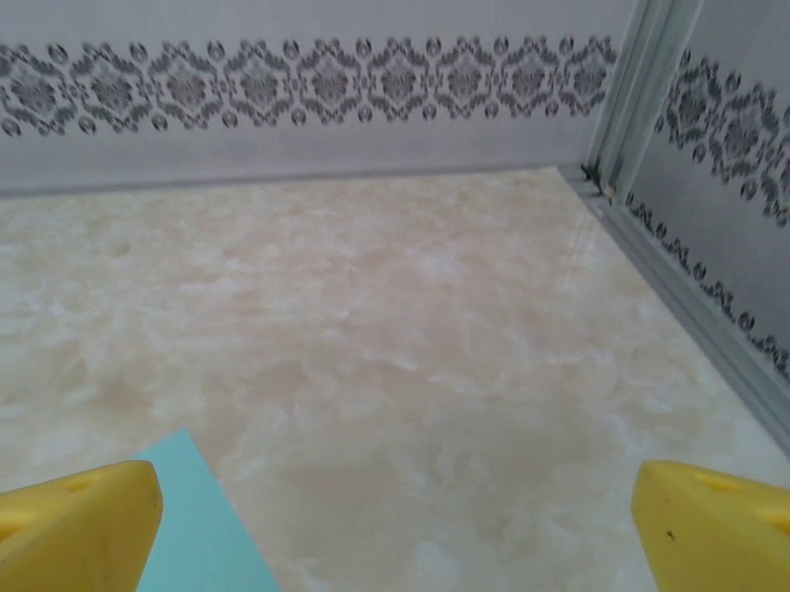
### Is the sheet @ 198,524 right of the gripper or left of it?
left

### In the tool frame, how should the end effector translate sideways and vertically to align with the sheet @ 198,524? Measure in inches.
left 3.3 inches, down 4.0 inches

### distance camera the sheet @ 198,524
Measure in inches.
roughly 8.1 inches

